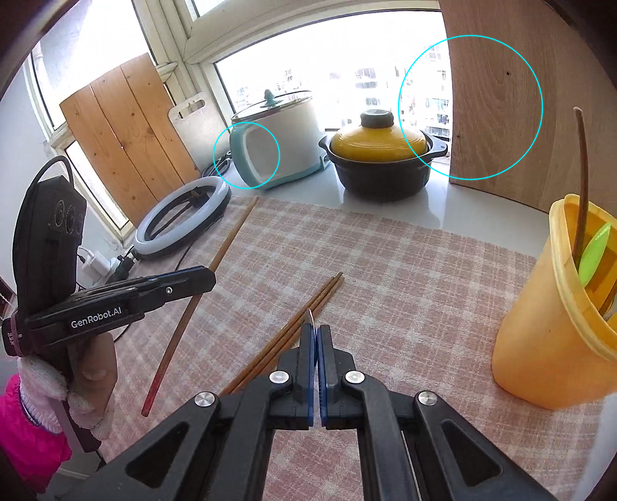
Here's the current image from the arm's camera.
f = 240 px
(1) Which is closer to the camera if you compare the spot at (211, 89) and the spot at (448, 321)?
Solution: The spot at (448, 321).
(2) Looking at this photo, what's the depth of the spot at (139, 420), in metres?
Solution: Approx. 0.194m.
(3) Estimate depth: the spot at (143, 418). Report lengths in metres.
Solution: Approx. 0.196m.
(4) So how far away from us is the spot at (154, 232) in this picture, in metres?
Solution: Approx. 0.468m.
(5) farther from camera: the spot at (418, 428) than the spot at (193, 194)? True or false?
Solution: False.
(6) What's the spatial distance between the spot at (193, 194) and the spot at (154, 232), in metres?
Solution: Approx. 0.133m.
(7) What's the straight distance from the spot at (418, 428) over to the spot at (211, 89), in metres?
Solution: Approx. 0.780m.
